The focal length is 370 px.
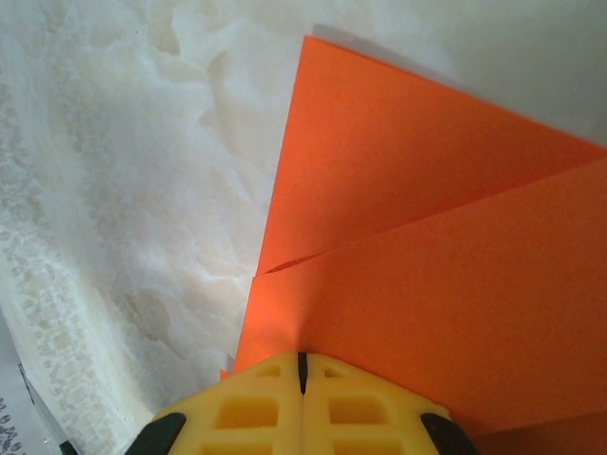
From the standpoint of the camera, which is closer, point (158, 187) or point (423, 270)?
point (423, 270)

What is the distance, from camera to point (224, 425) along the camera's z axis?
0.223ft

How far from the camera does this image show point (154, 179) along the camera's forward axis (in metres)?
0.119

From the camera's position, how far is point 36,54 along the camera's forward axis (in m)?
0.155

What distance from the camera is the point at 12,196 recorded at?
0.265 metres

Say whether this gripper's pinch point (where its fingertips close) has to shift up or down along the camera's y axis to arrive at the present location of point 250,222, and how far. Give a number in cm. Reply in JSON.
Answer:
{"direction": "up", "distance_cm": 3.8}

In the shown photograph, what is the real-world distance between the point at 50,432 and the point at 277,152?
2.210ft

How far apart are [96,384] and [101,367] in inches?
1.50

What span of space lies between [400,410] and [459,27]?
61mm

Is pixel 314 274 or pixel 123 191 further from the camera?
pixel 123 191

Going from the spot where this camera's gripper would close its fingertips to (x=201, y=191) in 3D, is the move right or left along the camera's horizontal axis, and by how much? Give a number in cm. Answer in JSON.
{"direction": "left", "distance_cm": 2.9}

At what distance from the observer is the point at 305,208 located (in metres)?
0.078

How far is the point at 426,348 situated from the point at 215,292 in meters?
0.068

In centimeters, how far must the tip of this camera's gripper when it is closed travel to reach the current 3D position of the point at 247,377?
2.1

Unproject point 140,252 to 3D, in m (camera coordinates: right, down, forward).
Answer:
(-0.063, 0.008, 0.143)

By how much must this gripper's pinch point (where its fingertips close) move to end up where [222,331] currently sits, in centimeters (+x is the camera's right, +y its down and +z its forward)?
(-2.7, -0.3, 2.6)

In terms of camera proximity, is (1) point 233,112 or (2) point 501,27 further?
(1) point 233,112

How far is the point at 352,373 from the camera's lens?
0.077 meters

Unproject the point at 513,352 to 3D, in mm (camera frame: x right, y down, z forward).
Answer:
(33, 19, 57)

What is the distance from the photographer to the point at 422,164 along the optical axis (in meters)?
0.058

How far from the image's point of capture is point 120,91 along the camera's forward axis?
0.117 meters

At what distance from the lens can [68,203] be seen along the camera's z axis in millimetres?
185

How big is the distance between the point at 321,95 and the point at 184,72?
1.73 inches

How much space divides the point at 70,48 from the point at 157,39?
6.0 cm

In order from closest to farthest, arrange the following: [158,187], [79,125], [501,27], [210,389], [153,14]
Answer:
1. [501,27]
2. [210,389]
3. [153,14]
4. [158,187]
5. [79,125]

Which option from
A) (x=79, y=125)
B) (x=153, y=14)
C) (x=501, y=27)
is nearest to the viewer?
(x=501, y=27)

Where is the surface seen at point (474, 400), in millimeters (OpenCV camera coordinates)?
(29, 29, 63)
